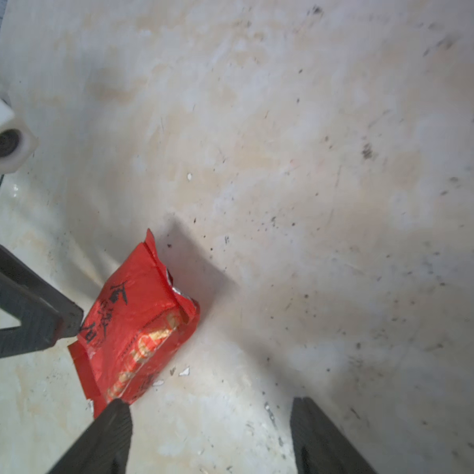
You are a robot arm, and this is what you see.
Measure the gap from the fingertips to the angled red packet located at x=140, y=321.
Answer:
about 5.4 centimetres
